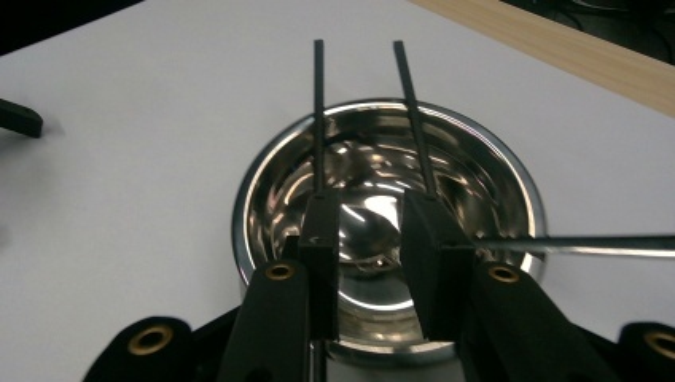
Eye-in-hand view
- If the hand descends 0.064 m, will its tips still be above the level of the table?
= yes
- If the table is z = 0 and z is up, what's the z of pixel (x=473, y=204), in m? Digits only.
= 0.028
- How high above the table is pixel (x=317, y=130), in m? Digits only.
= 0.050
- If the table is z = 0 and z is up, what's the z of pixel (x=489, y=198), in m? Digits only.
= 0.035
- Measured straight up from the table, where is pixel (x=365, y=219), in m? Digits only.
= 0.016
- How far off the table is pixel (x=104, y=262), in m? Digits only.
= 0.000
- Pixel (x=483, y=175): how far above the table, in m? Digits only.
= 0.040
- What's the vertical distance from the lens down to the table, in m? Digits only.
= 0.185
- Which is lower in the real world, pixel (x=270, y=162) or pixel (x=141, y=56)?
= pixel (x=141, y=56)
